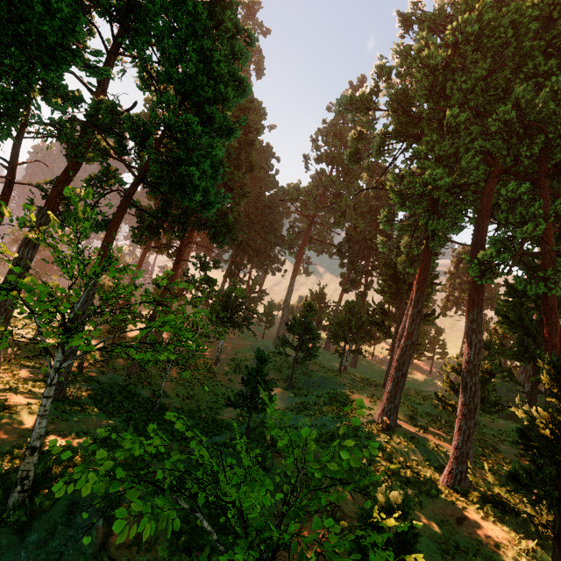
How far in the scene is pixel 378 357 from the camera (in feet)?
186

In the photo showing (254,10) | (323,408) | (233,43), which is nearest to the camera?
(233,43)

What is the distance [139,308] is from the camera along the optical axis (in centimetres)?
5556

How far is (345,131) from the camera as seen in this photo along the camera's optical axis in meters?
39.8

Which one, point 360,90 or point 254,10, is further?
point 254,10

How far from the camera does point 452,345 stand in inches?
2879

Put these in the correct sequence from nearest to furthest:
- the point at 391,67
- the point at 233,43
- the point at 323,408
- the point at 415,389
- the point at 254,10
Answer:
1. the point at 391,67
2. the point at 233,43
3. the point at 323,408
4. the point at 415,389
5. the point at 254,10

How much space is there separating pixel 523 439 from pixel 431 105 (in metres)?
15.5

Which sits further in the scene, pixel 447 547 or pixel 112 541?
pixel 447 547

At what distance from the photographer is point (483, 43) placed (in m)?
12.0

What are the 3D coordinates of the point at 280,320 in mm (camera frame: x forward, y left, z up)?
(42625, -67, -6061)

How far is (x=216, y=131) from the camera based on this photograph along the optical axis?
16406 millimetres

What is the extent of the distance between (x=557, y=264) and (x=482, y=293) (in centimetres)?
281

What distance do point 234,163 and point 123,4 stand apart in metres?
16.5

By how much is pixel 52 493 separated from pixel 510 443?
37.7ft

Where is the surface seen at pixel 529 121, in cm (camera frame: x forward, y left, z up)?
(1032, -918, 585)

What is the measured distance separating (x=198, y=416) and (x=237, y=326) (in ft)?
45.6

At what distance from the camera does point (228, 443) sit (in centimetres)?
1088

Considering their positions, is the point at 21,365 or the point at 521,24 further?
the point at 21,365

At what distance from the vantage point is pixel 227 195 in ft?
55.3

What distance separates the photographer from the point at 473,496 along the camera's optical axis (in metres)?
8.00

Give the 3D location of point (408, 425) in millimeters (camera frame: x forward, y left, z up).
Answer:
(16484, -7495, -8526)

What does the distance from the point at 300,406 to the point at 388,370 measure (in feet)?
46.9
